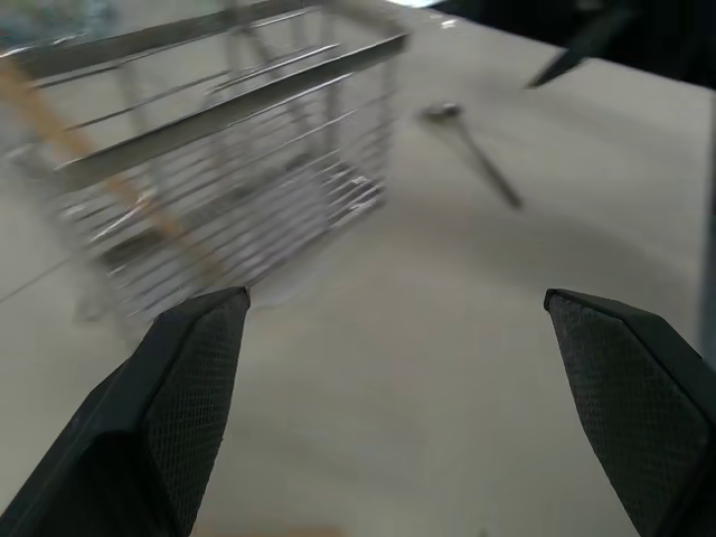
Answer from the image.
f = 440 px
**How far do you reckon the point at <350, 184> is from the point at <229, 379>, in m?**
about 0.280 m

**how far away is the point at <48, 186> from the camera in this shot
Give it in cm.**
about 15.0 cm

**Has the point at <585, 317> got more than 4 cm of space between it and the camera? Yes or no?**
yes

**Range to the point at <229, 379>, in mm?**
about 87 mm

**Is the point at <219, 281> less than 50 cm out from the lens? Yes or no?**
yes

